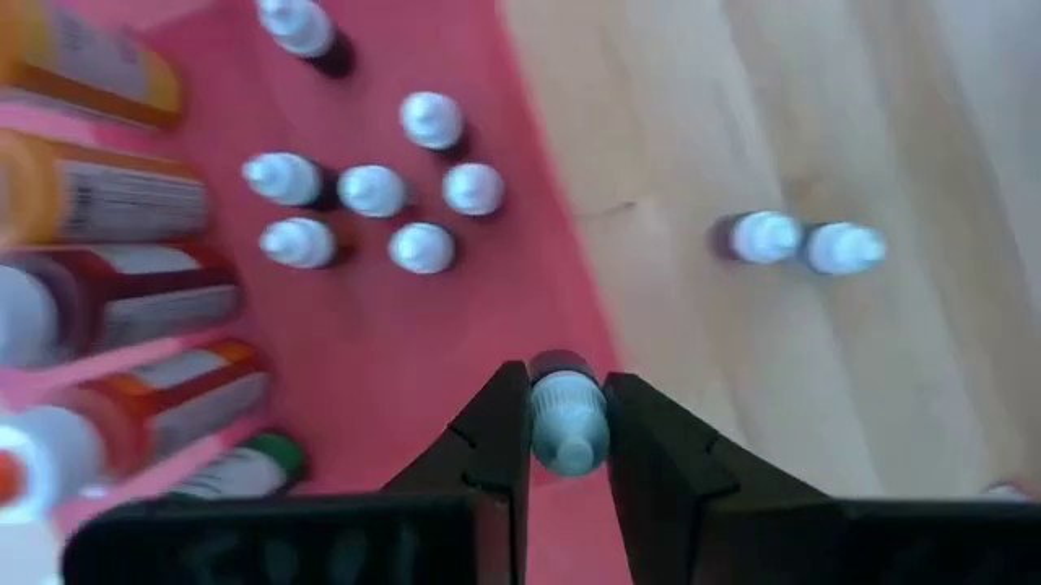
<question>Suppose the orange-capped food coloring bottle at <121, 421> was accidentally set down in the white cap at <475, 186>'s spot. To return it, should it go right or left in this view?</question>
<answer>left</answer>
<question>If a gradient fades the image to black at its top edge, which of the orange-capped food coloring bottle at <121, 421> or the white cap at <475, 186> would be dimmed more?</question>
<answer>the white cap</answer>
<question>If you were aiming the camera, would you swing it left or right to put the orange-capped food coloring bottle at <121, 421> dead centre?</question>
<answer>left</answer>
